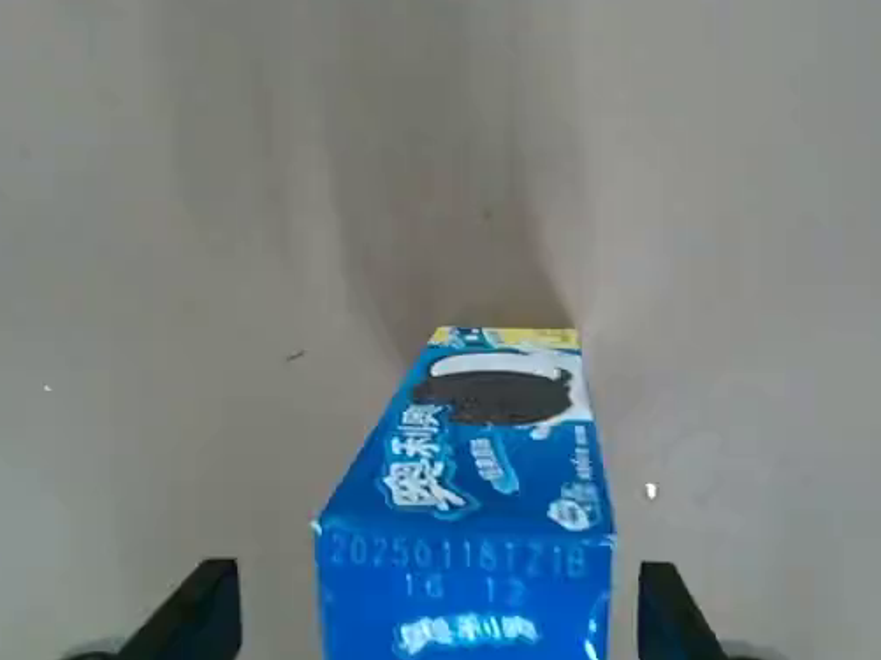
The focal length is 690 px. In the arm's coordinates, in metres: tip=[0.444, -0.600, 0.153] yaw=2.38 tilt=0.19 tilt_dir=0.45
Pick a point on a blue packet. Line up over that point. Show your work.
Blue packet: pixel (466, 525)
Spot straight below the gripper: (443, 572)
Error right in the image ≈ 0.008 m
Error up in the image ≈ 0.027 m
Image right, in the arm's axes = (cos(yaw), sin(yaw)) = (cos(2.38), sin(2.38)) = (-0.724, 0.690)
Image up, in the arm's axes = (-sin(yaw), cos(yaw)) = (-0.690, -0.724)
Move = error right × image right + error up × image up = 0.008 × (-0.724, 0.690) + 0.027 × (-0.690, -0.724) = (-0.024, -0.014) m
Target = tip + move = (0.444, -0.600) + (-0.024, -0.014) = (0.420, -0.614) m
Distance to move = √((-0.024)² + (-0.014)²) = 0.028 m
Lined up to begin with (within 0.02 m)? 0.028 ≥ 0.02, so no
